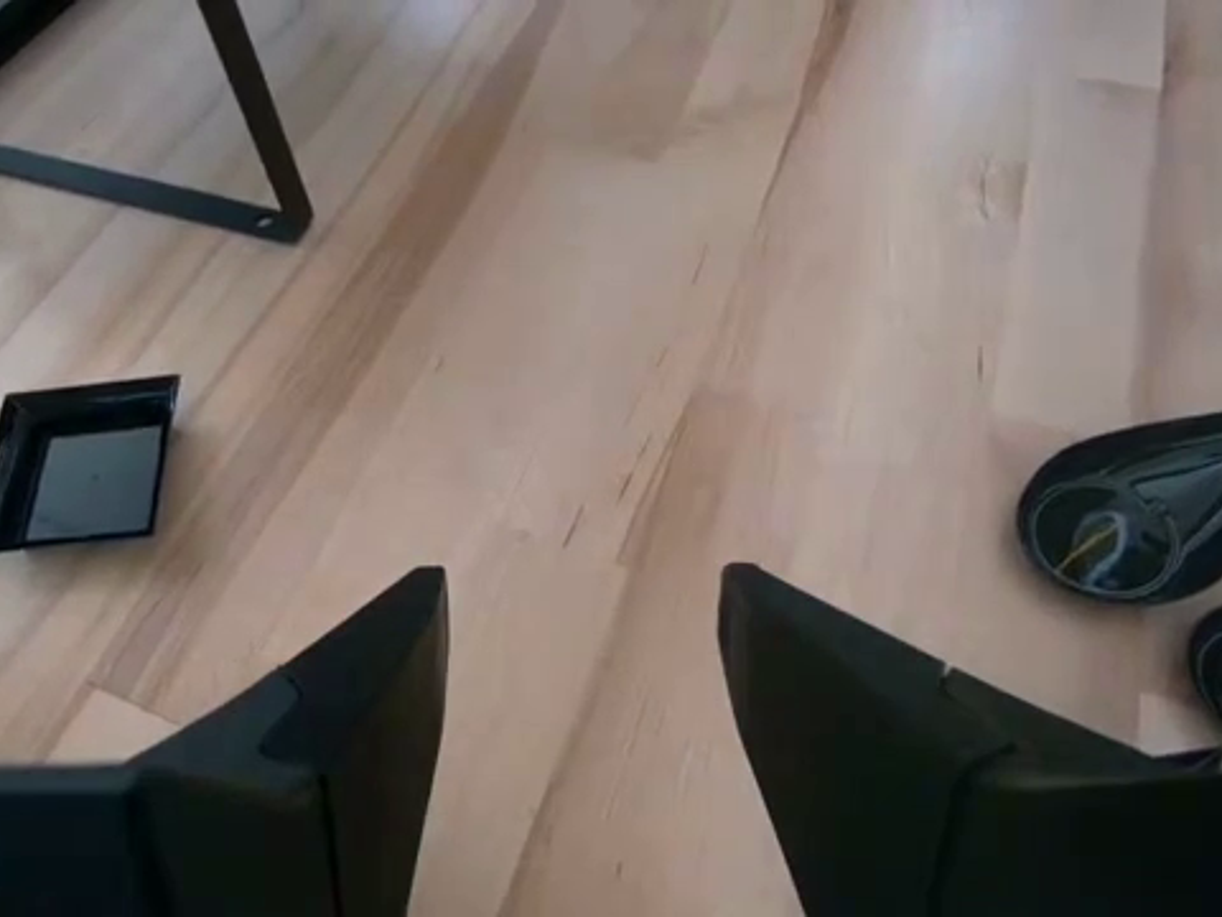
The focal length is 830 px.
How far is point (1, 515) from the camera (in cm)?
26.4
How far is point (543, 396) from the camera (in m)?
0.284
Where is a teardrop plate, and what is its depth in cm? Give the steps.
Location: (1169, 497)
Opposite edges: (1163, 423), (1192, 594)
Span in the image = sqrt((1192 - 1163)**2 + (594 - 423)**2) = 173 px
Physical span ~ 4.9 cm
Depth = focal length * physical span / span in the image = 830 * 4.9 / 173 = 23.5 cm
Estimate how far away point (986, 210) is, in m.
0.313
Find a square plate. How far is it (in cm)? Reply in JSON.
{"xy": [77, 472], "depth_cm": 27.7}
